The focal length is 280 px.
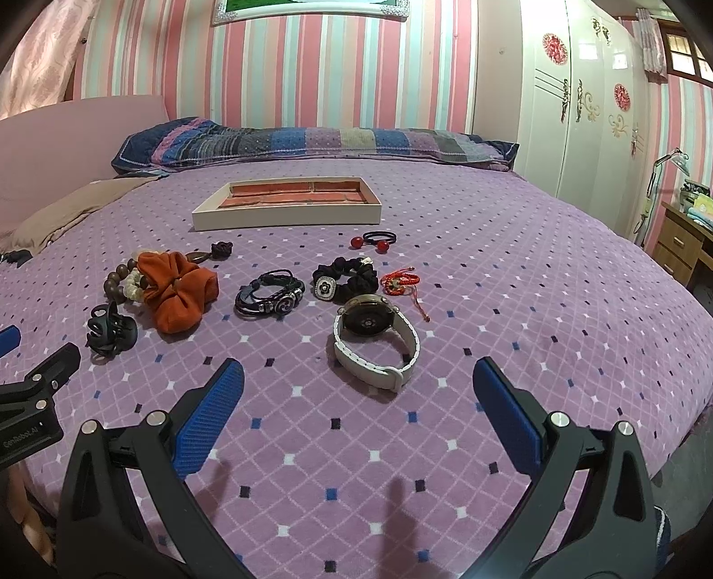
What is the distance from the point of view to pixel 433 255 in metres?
0.371

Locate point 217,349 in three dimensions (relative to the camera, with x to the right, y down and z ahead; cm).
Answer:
(-11.6, 5.1, 20.7)

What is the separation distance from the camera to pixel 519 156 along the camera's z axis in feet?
4.071

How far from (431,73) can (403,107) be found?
354 millimetres

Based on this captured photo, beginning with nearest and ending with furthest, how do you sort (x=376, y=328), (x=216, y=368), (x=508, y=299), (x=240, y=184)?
(x=216, y=368) → (x=376, y=328) → (x=508, y=299) → (x=240, y=184)

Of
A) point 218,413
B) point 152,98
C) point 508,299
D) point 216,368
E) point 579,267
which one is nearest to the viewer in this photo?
point 218,413

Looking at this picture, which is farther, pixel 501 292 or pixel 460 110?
pixel 460 110

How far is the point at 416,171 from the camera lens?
999mm

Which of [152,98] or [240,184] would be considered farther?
[152,98]

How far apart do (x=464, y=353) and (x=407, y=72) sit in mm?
1980

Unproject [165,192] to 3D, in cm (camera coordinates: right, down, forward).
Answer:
(-61.9, -31.2, 70.6)

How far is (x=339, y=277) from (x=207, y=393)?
0.230m

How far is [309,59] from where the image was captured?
1356 mm

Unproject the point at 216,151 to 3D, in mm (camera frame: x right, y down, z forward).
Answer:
(-673, -660, 1093)

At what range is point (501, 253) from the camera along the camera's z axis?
39.7cm

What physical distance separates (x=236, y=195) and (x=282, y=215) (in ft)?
0.885

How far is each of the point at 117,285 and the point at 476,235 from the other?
572mm

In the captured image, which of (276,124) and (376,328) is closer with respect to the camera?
(376,328)

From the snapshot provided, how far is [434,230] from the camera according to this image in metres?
0.459

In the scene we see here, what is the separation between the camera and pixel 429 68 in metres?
1.426

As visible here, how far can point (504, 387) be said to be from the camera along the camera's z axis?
0.084 metres

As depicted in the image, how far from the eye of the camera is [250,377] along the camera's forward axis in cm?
19.1

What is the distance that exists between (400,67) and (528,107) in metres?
0.899
